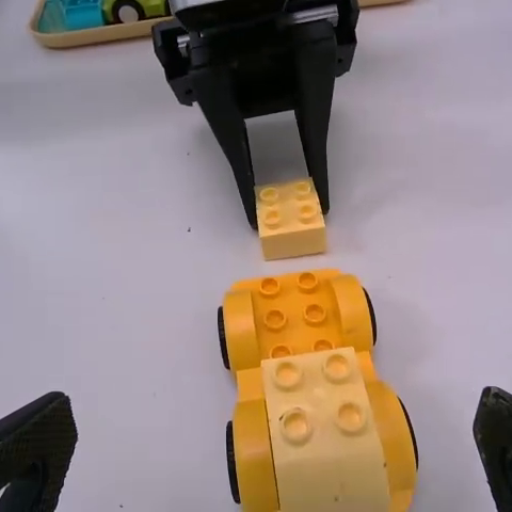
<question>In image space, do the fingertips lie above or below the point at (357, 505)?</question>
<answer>above</answer>
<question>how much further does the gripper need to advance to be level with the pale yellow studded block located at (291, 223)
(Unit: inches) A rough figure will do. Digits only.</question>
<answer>5</answer>
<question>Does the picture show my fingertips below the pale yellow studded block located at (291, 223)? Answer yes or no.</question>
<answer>yes</answer>
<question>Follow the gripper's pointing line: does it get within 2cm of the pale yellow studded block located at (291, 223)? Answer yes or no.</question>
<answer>yes</answer>
